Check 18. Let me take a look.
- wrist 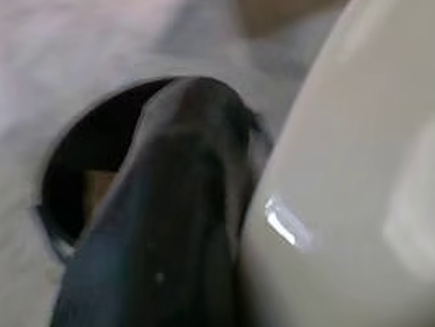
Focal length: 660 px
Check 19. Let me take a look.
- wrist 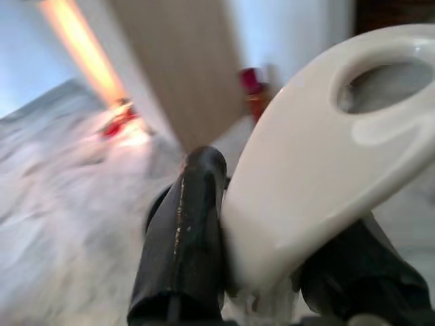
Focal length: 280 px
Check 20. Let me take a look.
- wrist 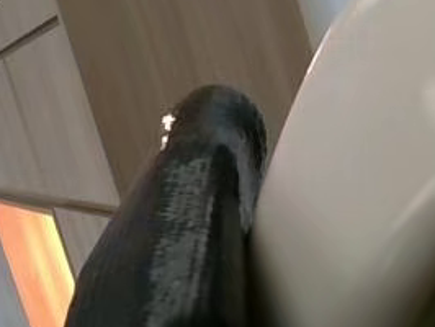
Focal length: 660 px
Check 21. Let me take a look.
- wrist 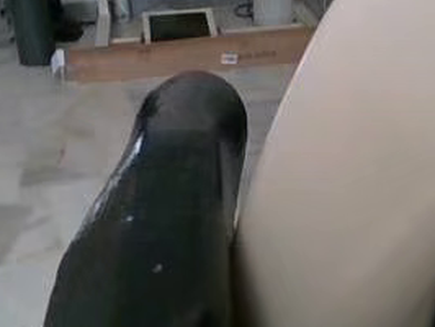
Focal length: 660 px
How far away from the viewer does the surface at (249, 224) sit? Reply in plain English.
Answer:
In camera coordinates, the surface at (249, 224) has a depth of 0.07m.
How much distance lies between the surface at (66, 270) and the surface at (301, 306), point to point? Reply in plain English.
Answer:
The actual distance between the surface at (66, 270) and the surface at (301, 306) is close to 0.03m.
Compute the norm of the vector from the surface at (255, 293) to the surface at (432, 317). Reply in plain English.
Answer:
The real-world distance between the surface at (255, 293) and the surface at (432, 317) is approximately 0.02m.
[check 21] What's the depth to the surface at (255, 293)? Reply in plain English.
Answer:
The surface at (255, 293) appears at a camera distance of 0.07m.
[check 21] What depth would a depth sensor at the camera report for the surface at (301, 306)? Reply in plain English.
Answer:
The surface at (301, 306) is at a depth of 0.06m.
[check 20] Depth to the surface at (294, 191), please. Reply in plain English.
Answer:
Relative to the camera, the surface at (294, 191) sits at a depth of 0.06m.
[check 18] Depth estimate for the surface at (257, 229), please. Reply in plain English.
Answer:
The distance between the lens and the surface at (257, 229) is 0.06m.
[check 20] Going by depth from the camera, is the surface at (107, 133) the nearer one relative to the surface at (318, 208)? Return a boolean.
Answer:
False
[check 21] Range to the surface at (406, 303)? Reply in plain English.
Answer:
The camera sees the surface at (406, 303) at a depth of 0.06m.
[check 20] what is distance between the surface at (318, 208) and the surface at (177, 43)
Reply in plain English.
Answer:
The 3D distance between the surface at (318, 208) and the surface at (177, 43) comes to 0.99m.
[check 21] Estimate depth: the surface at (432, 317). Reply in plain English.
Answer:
The surface at (432, 317) appears at a camera distance of 0.07m.
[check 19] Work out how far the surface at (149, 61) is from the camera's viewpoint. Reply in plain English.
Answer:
The picture puts the surface at (149, 61) at a depth of 0.96m.
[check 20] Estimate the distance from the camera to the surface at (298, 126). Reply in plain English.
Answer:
The estimated depth of the surface at (298, 126) from the camera is 0.07m.
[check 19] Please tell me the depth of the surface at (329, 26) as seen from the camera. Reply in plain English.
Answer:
The surface at (329, 26) lies at roughly 0.85m from the camera.
